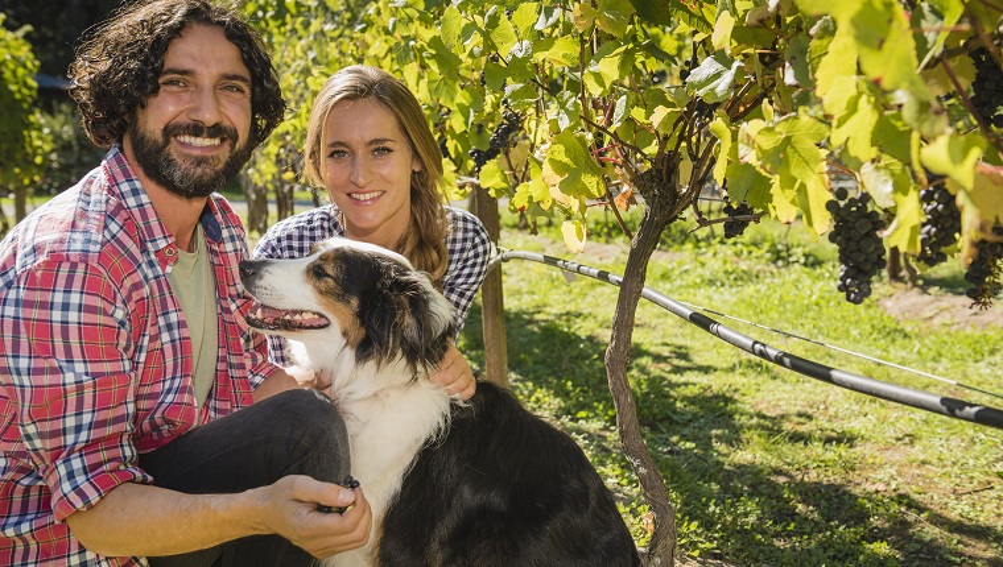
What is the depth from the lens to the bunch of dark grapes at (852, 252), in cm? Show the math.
Opposite edges: (846, 189), (855, 304)
Actual size across the view ≈ 9.0 cm
Size in the image = √((855 − 846)² + (304 − 189)²) = 115 px
Focal length ≈ 1010 px
Depth = focal length × actual size ÷ size in the image = 1010 × 9.0 ÷ 115 = 79.0 cm
